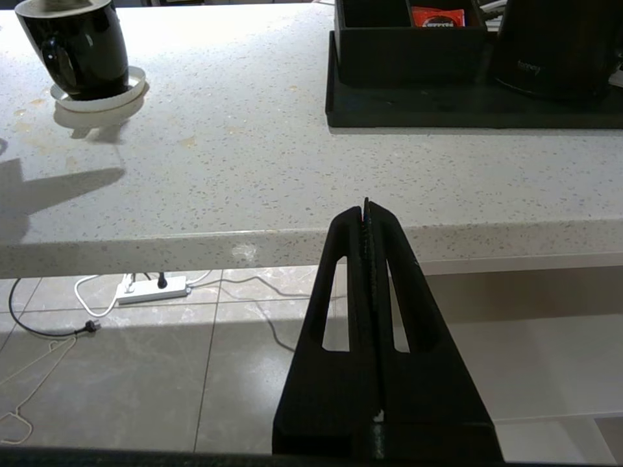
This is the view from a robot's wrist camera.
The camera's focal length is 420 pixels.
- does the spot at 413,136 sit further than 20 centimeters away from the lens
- Yes
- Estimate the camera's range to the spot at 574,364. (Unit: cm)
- ~63.6 centimeters
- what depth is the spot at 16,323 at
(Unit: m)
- ~1.369 meters
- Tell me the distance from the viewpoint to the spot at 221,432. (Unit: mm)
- ~1120 millimeters
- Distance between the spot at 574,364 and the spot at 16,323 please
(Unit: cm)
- ~155.3 centimeters
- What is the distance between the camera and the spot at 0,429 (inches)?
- ~45.2 inches
